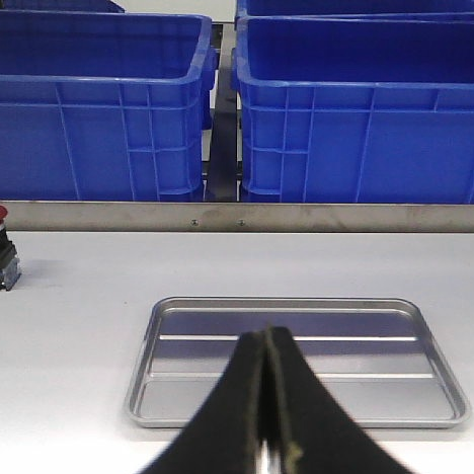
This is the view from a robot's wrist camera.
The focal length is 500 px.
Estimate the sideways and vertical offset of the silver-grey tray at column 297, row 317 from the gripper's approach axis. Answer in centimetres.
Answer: 3 centimetres to the right, 16 centimetres down
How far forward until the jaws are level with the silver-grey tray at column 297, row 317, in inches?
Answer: Approx. 12 inches
